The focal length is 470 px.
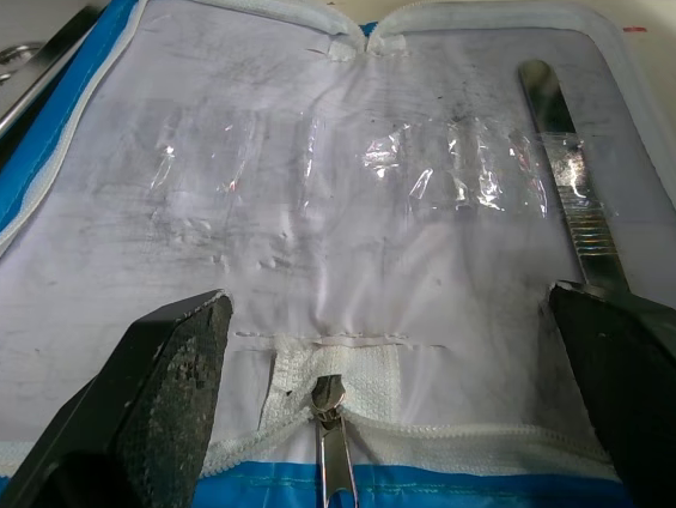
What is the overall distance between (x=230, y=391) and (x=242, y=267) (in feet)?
0.100

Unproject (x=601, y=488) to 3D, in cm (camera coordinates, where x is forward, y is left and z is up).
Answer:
(7.9, -4.5, -4.0)

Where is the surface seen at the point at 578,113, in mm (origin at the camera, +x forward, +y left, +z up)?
(142, -74, 43)

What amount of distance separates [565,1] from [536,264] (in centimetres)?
12.9

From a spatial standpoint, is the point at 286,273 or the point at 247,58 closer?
the point at 286,273

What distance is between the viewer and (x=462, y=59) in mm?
161

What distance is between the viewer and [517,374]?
0.094m

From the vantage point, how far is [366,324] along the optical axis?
0.102 m

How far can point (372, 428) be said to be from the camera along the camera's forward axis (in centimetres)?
8.7

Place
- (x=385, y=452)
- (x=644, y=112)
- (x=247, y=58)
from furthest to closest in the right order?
(x=247, y=58) > (x=644, y=112) > (x=385, y=452)

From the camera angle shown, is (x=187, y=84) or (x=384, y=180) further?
(x=187, y=84)

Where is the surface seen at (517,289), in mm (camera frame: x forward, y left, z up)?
(103, -40, -8)

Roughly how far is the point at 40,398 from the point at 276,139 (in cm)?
8.8

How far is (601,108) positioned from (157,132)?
0.451 feet

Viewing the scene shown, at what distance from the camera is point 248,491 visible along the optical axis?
0.084 m

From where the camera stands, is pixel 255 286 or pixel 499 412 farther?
pixel 255 286

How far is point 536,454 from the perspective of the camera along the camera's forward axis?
0.270 ft

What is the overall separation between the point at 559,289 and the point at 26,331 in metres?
0.116

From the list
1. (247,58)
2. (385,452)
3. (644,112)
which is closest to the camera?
(385,452)

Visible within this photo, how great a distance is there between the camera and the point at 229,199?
12.7 centimetres

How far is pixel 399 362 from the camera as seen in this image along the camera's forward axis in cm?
9.6

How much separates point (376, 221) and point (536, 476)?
2.57 inches

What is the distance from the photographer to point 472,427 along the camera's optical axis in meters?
0.085
